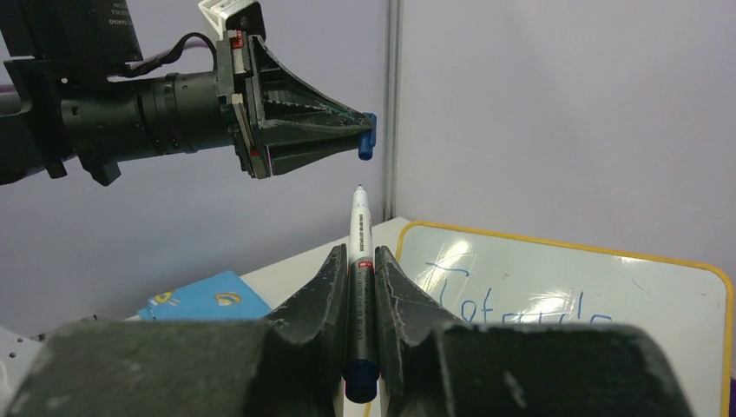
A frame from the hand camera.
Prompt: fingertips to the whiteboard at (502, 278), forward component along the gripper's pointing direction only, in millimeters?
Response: approx. 136 millimeters

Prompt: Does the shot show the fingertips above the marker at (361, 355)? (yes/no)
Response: yes

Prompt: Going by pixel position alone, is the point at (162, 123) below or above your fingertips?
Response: above

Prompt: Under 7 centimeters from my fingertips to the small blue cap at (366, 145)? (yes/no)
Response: no

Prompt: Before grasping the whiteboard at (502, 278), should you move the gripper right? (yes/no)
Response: yes

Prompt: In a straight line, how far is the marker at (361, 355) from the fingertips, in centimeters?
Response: approx. 5.4 centimeters

